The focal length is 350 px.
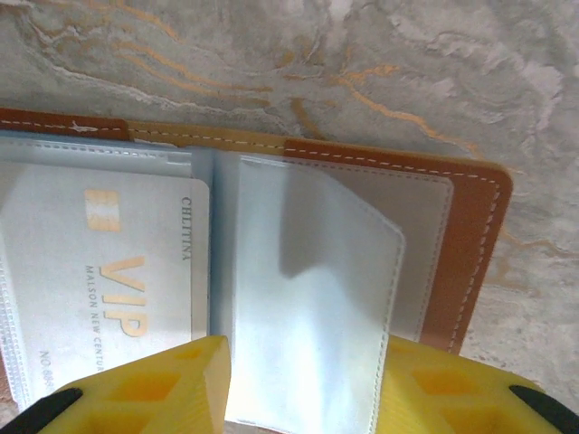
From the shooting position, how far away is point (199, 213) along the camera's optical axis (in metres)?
0.092

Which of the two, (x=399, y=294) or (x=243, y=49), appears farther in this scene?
(x=399, y=294)

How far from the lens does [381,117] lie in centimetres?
10.0

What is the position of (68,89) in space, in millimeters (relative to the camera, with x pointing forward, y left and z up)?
(96, 61, 35)

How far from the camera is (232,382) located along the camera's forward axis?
4.52 inches

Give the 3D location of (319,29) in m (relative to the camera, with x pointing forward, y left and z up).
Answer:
(0.092, -0.008, 0.049)

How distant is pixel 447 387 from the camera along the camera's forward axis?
0.072m

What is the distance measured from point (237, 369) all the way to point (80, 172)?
0.074 metres

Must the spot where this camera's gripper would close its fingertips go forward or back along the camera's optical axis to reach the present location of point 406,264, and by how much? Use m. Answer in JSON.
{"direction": "forward", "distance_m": 0.020}

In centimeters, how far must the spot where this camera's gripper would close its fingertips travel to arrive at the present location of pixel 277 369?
2.1

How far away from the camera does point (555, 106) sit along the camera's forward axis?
0.100 metres

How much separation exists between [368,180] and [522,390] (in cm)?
6.1

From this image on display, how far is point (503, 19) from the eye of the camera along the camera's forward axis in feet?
0.302

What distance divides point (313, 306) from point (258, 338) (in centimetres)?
2.4

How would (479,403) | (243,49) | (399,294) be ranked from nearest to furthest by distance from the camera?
(479,403)
(243,49)
(399,294)

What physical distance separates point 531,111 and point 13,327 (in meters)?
0.166

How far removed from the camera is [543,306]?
12.2 cm

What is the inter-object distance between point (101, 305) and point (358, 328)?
0.240 feet

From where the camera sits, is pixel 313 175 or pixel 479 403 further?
pixel 313 175

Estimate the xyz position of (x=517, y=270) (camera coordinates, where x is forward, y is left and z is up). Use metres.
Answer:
(0.117, -0.076, -0.018)

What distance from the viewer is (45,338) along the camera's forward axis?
0.106 m

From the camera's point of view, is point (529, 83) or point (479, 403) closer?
point (479, 403)

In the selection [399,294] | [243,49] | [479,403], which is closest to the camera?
[479,403]

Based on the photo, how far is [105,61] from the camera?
0.307ft

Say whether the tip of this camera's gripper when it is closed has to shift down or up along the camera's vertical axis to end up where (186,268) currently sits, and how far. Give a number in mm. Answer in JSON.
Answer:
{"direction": "up", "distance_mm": 21}

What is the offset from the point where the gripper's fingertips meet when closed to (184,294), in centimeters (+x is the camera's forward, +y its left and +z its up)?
(0.7, 3.1, 1.4)

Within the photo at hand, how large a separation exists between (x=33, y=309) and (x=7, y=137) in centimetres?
5.0
